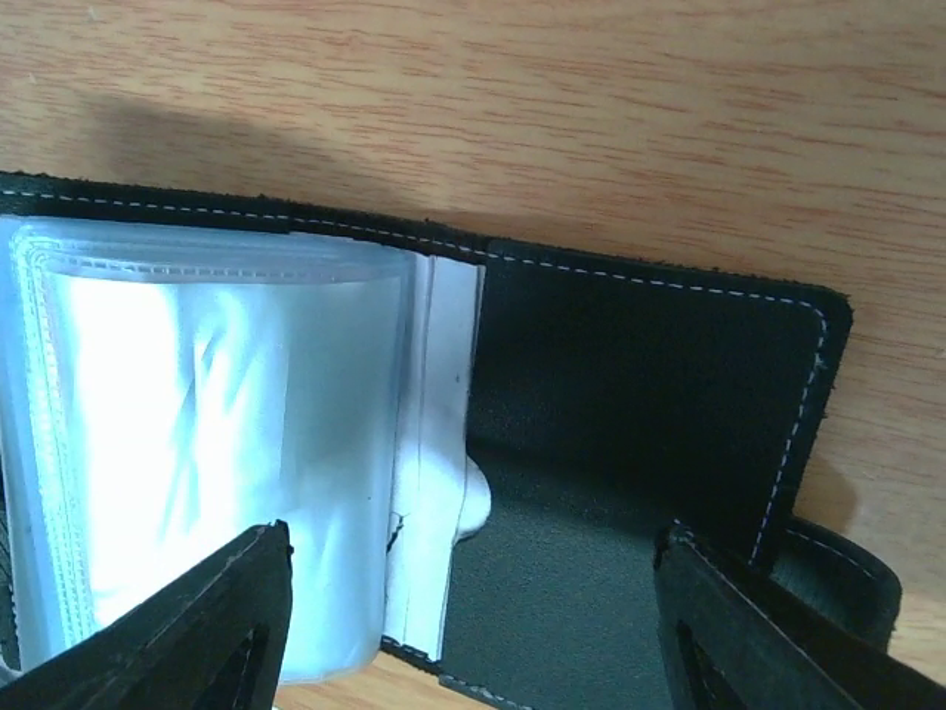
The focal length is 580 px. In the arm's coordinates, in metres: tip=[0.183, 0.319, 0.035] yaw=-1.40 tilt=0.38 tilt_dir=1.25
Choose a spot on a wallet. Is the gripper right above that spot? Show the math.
Wallet: pixel (648, 398)
Going straight down, the gripper lands at: (505, 499)
Error right in the picture ≈ 0.025 m
Error up in the picture ≈ 0.023 m
Picture right, in the arm's axes = (cos(yaw), sin(yaw)) = (cos(-1.40), sin(-1.40)) = (0.170, -0.985)
Picture up, in the arm's axes = (-sin(yaw), cos(yaw)) = (0.985, 0.170)
Move = error right × picture right + error up × picture up = 0.025 × (0.170, -0.985) + 0.023 × (0.985, 0.170) = (0.027, -0.021) m
Target = tip + move = (0.183, 0.319) + (0.027, -0.021) = (0.210, 0.298) m
Length of the move = √(0.027² + (-0.021)²) = 0.034 m
Lined up (within 0.02 m)? 0.034 ≥ 0.02, so no
